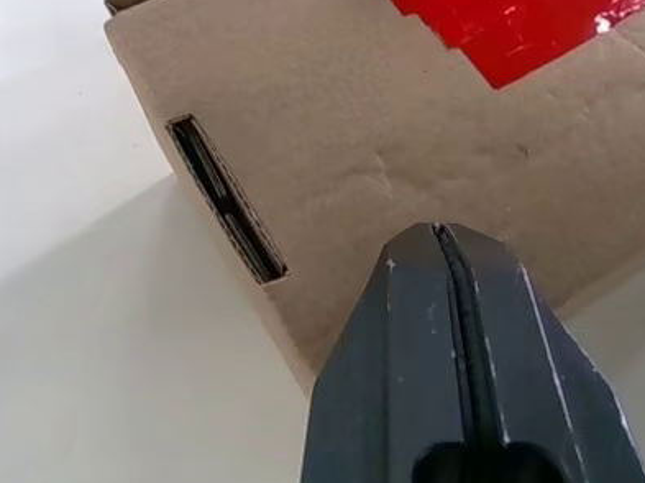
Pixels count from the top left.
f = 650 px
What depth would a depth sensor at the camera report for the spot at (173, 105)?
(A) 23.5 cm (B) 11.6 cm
(B)
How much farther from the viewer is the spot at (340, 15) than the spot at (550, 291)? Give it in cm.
2.2 cm
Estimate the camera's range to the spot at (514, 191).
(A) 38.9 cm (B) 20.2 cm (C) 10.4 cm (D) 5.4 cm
(C)
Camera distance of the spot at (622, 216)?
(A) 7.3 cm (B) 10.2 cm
(B)
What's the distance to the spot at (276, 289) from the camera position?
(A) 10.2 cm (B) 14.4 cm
(A)
